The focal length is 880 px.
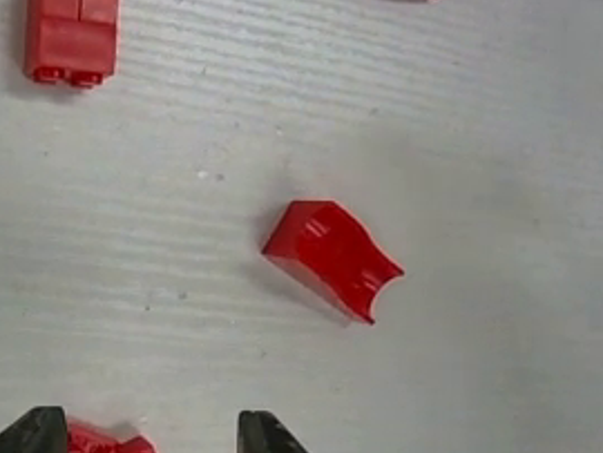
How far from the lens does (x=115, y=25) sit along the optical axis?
176 mm

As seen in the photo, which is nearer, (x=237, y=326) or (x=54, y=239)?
(x=54, y=239)

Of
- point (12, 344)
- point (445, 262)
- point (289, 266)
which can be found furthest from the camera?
point (445, 262)

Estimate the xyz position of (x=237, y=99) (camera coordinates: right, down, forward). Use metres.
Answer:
(-0.015, -0.029, 0.205)

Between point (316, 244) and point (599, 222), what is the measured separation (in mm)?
96

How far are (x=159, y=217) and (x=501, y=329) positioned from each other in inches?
4.01

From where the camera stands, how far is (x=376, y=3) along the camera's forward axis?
0.220 metres

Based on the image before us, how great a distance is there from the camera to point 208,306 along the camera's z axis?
20.4 cm

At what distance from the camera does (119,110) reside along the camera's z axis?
0.192 m

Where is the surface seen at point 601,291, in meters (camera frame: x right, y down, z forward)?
(0.084, 0.019, 0.258)

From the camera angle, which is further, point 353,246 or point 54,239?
point 353,246

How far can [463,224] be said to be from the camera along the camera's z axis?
23.5 centimetres

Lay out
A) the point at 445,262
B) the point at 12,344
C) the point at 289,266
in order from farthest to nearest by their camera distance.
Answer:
the point at 445,262, the point at 289,266, the point at 12,344

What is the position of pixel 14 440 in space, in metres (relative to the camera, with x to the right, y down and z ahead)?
(-0.041, 0.030, 0.118)

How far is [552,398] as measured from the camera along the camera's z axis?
0.253 meters

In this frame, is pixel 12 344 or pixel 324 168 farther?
pixel 324 168

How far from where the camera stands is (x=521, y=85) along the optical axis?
0.790ft

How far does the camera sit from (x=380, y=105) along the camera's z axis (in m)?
0.222

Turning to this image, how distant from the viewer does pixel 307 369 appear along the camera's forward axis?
216 millimetres

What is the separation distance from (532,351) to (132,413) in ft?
0.378

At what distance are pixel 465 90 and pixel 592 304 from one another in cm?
7.4

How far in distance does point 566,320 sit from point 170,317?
0.117m

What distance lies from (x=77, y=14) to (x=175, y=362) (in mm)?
80
